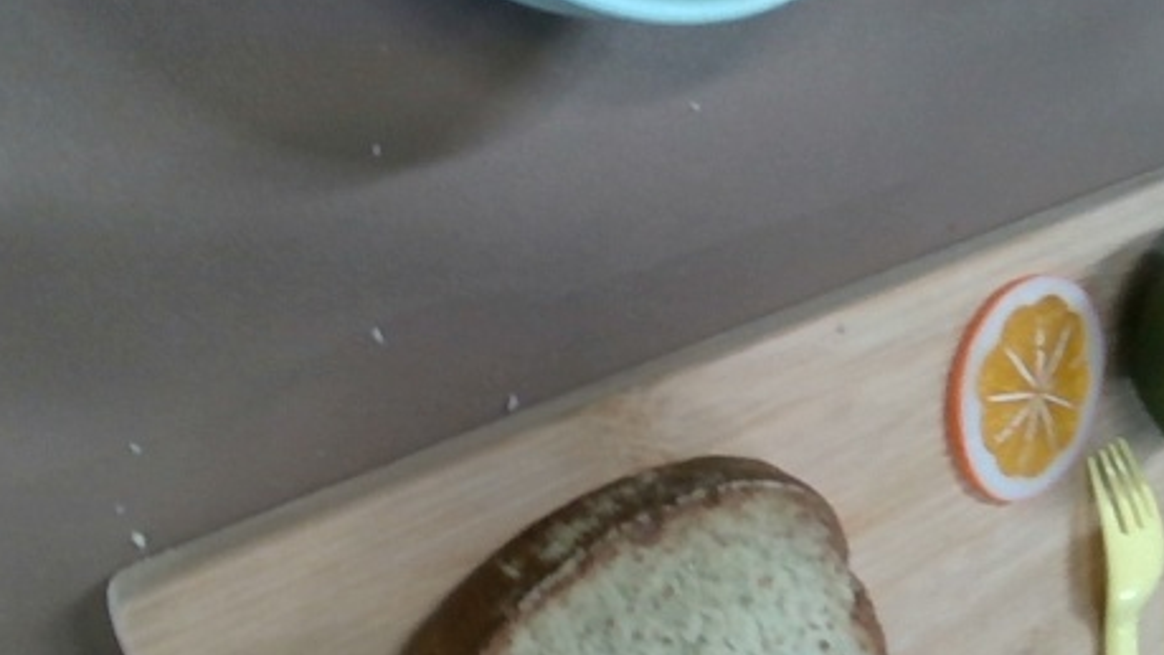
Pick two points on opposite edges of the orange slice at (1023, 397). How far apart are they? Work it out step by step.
Actual size ≈ 5.8 cm
Endpoints: (1013, 500), (1035, 276)
Size in pixels = √((1035 − 1013)² + (500 − 276)²) = 225 px
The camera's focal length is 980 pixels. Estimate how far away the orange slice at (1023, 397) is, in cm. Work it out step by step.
Distance = focal length × actual size ÷ size in pixels = 980 × 5.8 ÷ 225 = 25.3 cm
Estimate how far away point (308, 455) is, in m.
0.180
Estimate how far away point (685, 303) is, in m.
0.214
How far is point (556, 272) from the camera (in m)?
0.197
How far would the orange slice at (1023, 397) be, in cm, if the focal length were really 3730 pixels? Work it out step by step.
Distance = focal length × actual size ÷ size in pixels = 3730 × 5.8 ÷ 225 = 96.2 cm
